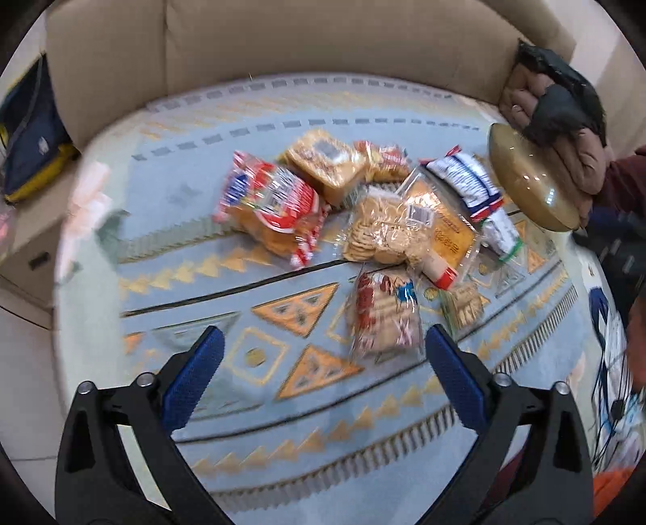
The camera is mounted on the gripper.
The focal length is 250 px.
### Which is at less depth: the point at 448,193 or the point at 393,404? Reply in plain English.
Of the point at 448,193 and the point at 393,404, nearest the camera position is the point at 393,404.

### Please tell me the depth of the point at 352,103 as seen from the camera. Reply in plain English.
The camera depth at the point at 352,103 is 38.6cm.

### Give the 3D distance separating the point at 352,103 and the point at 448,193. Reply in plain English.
The point at 448,193 lies at a distance from the point at 352,103 of about 25.8cm.

